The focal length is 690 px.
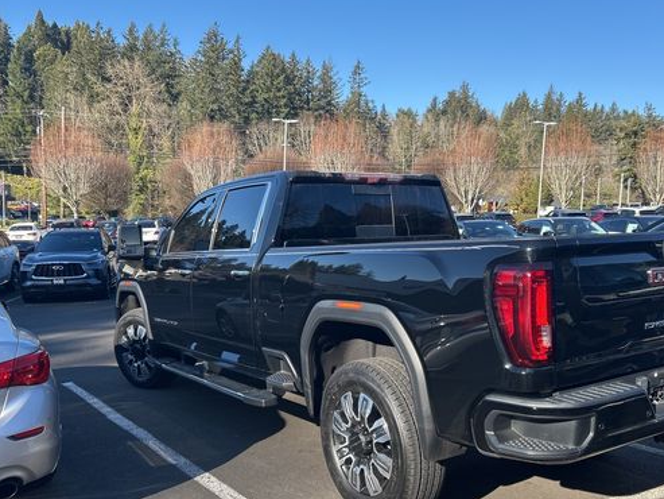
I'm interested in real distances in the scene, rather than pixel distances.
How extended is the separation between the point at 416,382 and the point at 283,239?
71.8 inches

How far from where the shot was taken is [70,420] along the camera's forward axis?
621cm

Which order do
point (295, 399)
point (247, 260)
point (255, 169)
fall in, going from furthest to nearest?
point (255, 169), point (295, 399), point (247, 260)

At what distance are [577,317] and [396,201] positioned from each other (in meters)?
2.54

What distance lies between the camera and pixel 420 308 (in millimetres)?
3624

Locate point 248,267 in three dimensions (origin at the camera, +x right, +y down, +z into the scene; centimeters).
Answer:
(-62, 14, 515)

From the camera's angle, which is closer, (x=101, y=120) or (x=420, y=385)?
(x=420, y=385)

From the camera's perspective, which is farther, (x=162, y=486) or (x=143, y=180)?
(x=143, y=180)

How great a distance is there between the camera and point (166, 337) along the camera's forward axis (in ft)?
21.6

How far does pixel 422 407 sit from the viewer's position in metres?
3.61

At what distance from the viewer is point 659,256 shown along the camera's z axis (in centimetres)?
364

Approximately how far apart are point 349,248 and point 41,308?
1187 cm

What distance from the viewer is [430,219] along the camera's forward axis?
19.1 ft

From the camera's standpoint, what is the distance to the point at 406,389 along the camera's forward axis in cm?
376

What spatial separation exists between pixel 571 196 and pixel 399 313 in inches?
2459

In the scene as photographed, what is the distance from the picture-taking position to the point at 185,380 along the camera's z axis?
7.64 meters

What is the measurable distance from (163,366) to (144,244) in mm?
1343

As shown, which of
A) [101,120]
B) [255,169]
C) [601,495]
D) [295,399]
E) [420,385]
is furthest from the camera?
[101,120]

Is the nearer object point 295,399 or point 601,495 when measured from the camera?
point 601,495

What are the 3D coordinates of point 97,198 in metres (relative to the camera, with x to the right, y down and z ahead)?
(-18.84, -4.05, 56.55)

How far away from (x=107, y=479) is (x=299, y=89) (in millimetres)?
77897

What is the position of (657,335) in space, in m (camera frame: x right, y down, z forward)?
(1.73, 0.45, 3.63)

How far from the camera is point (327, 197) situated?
5342mm
